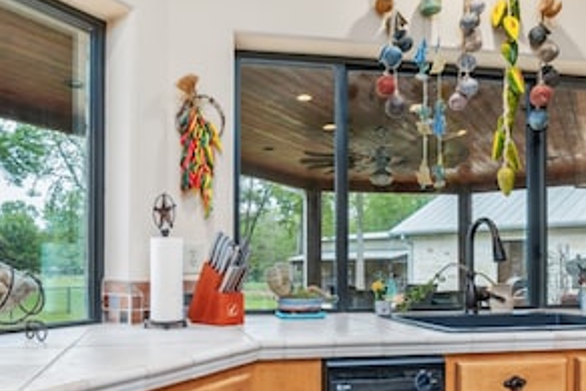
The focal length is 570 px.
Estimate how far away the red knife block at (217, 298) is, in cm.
190.6
